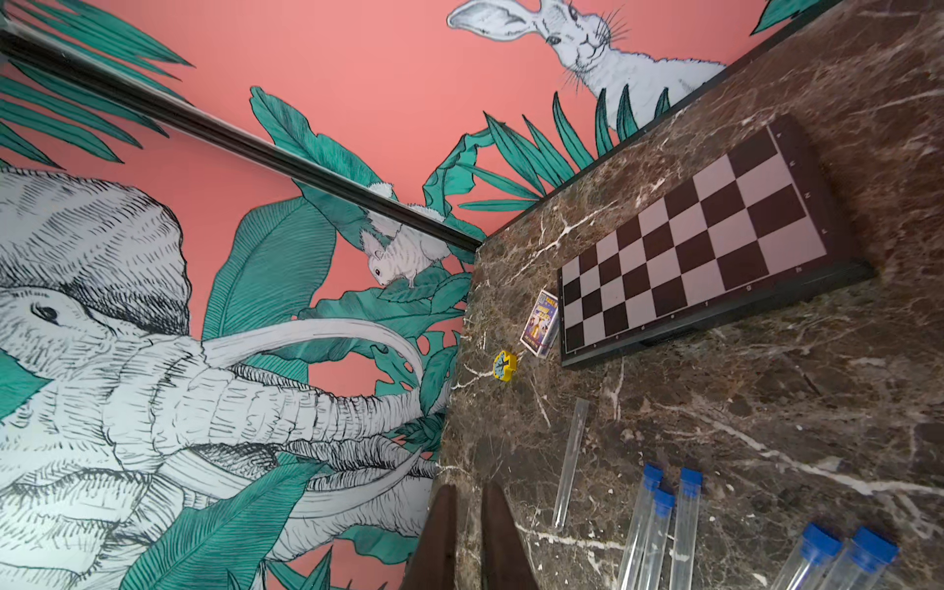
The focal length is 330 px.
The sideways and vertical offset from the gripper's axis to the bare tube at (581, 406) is 142 millimetres right and 207 millimetres down.
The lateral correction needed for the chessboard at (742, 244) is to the right.
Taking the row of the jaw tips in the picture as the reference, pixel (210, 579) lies below it.
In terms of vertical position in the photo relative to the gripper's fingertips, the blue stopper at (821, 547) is further down.
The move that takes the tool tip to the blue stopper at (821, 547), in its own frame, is 224 millimetres right, 135 millimetres down and 62 millimetres forward.
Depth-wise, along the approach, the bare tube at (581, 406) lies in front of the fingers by 257 millimetres.
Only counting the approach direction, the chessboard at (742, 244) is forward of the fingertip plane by 210 millimetres.
